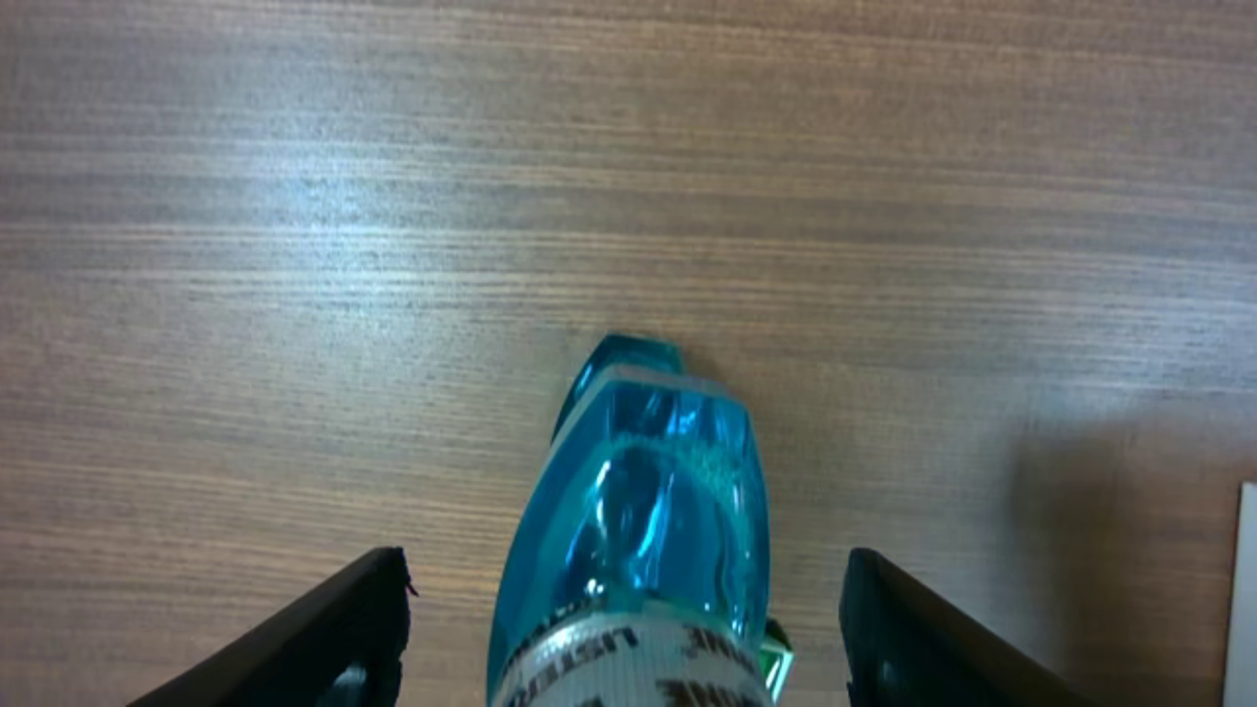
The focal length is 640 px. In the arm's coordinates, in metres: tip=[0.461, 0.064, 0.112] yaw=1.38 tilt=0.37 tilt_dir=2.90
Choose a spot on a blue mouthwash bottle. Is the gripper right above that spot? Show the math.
Blue mouthwash bottle: pixel (631, 615)
Where the gripper would land: (622, 580)
Error right in the picture ≈ 0.001 m
Error up in the picture ≈ 0.005 m, ignoring height (the point only appears below the landing spot because of the viewpoint)
Picture right, in the arm's axes = (cos(yaw), sin(yaw)) = (cos(1.38), sin(1.38)) = (0.190, 0.982)
Picture up, in the arm's axes = (-sin(yaw), cos(yaw)) = (-0.982, 0.190)
Move = error right × picture right + error up × picture up = 0.001 × (0.190, 0.982) + 0.005 × (-0.982, 0.190) = (-0.005, 0.002) m
New position = tip + move = (0.461, 0.064) + (-0.005, 0.002) = (0.456, 0.066) m
Length of the move = √((-0.005)² + 0.002²) = 0.005 m
Lined up (within 0.02 m)? 0.005 < 0.02, so yes
